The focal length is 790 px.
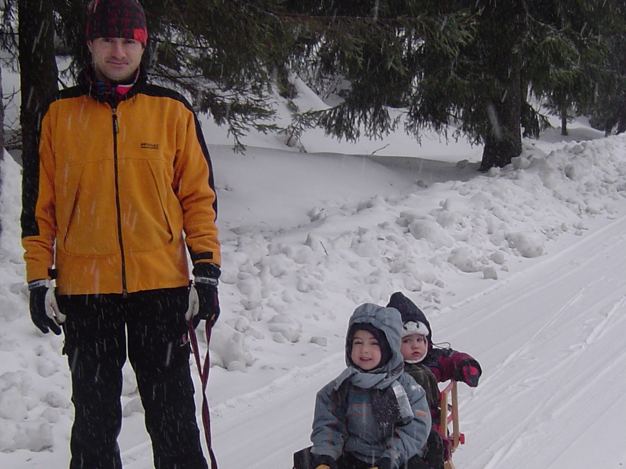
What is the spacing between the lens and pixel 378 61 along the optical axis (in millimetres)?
11700

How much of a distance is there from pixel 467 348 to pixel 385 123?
7.73m

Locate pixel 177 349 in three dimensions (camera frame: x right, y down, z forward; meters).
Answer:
(-0.50, 0.43, 2.88)

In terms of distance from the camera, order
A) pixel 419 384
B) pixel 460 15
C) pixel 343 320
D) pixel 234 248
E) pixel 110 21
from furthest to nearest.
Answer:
pixel 460 15, pixel 234 248, pixel 343 320, pixel 419 384, pixel 110 21

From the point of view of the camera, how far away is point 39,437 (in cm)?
406

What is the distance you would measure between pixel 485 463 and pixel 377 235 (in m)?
4.12

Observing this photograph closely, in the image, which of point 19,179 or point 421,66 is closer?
point 19,179

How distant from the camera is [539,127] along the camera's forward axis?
13877 mm

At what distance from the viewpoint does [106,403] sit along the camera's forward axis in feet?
9.33

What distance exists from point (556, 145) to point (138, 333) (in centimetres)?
1811

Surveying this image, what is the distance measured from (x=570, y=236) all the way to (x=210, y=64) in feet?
14.5

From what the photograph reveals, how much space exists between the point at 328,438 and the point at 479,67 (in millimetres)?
9693

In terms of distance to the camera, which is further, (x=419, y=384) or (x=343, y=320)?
(x=343, y=320)

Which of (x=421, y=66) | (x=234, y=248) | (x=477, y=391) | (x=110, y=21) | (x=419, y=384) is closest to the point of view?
(x=110, y=21)

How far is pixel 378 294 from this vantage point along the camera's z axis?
21.7 ft

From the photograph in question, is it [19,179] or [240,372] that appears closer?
[240,372]

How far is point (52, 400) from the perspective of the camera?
443 cm

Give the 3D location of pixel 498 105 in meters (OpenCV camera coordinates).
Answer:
(3.00, -2.07, 12.88)

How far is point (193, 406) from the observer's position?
2915mm

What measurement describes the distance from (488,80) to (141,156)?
9597mm

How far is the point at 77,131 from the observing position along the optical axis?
2786 mm

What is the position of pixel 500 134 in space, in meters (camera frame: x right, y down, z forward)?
(3.00, -1.60, 12.79)

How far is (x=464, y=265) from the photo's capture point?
750 cm
